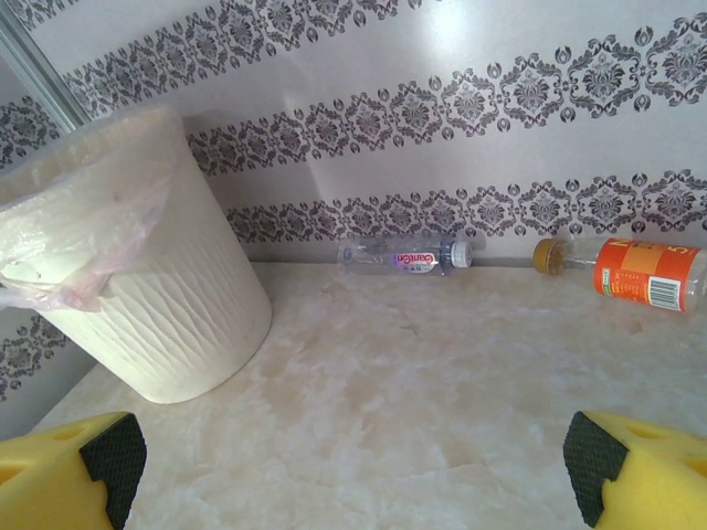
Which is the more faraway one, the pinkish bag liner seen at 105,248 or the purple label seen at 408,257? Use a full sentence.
As for the pinkish bag liner seen at 105,248 and the purple label seen at 408,257, the farther away is the purple label.
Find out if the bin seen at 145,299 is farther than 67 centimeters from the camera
No
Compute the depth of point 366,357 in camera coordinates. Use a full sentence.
Point 366,357 sits 50.5 centimeters from the camera.
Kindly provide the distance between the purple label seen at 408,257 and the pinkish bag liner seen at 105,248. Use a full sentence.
The segment joining the purple label seen at 408,257 and the pinkish bag liner seen at 105,248 has a length of 33.5 centimeters.
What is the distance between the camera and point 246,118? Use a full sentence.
From where the picture was taken, point 246,118 is about 58.0 centimeters away.
